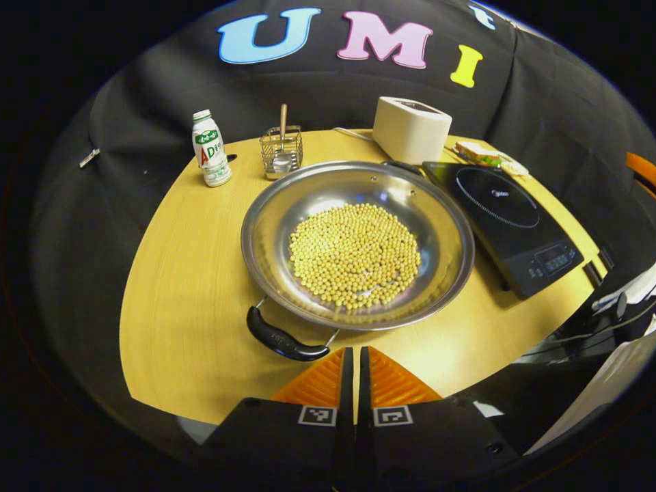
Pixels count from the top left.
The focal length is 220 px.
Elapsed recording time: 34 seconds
Question: I want to know how far the white toaster at [411, 127] is from the camera.
Answer: 378 millimeters

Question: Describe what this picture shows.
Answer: A robot gripper faces a wooden table holding a large metal pan of yellow beans, with a bottle, a wire basket, a white appliance and a black cooktop around it, and colourful letters on a dark cloth behind.

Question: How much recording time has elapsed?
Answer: The elapsed recording time is 34 seconds.

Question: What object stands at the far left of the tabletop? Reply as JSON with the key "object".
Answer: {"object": "bottle"}

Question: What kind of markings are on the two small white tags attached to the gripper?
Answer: Black-and-white square marker patterns

Question: closest to cam between the wooden tabletop at [193, 287] and the bottle at [211, 148]?
Answer: the wooden tabletop

Question: Tell me the distance from the viewpoint to the cooktop at [507, 223].
Answer: 276 millimeters

